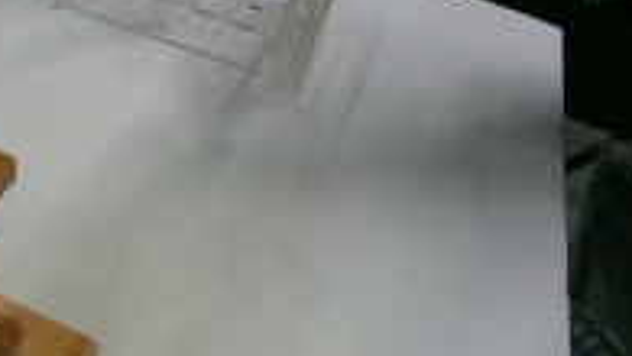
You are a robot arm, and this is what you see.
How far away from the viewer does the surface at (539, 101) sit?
46.1 cm
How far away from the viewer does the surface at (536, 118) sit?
44.8 cm
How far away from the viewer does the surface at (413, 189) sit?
36.6 cm
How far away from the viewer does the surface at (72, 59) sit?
36.2 cm
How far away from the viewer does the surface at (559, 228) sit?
37.7 cm
